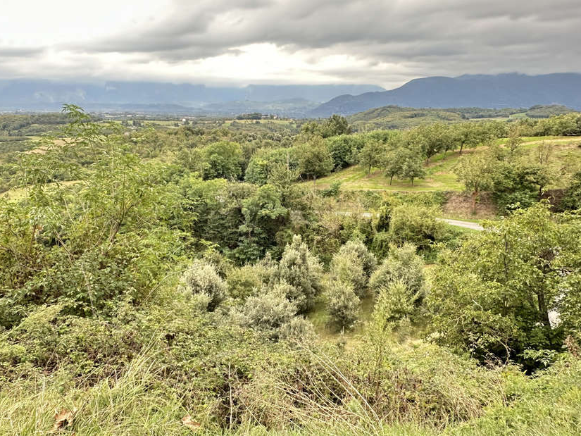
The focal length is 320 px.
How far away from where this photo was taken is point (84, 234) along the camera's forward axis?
247 inches

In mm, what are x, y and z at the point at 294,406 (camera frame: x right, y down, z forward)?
(28, 2227, 3858)

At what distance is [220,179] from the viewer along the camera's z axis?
104 feet

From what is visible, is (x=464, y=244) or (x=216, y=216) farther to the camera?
(x=216, y=216)

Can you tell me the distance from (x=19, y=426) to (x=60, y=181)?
5725 millimetres

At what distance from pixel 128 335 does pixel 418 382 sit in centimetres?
404

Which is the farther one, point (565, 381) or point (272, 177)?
point (272, 177)

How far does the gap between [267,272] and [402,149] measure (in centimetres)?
2422

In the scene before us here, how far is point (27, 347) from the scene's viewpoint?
3730 millimetres

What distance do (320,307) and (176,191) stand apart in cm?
1328

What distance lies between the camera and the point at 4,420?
89.7 inches

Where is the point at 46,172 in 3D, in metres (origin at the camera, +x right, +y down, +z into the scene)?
(-4.94, -0.92, 6.09)

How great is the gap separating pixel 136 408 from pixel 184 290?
1038cm

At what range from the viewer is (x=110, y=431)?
8.34ft

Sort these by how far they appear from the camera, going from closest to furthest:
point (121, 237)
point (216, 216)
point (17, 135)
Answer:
point (121, 237) → point (216, 216) → point (17, 135)

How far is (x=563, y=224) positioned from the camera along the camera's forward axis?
1120 cm

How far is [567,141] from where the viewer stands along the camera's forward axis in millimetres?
38605

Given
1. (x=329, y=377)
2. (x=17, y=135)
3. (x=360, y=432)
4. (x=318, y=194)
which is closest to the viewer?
(x=360, y=432)

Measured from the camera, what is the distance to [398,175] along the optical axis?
37560 mm

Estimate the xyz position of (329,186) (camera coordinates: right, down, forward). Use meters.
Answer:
(4.68, -3.96, 41.34)

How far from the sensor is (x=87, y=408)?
277 cm

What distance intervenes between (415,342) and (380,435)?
12255 mm

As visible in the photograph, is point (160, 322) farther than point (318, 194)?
No
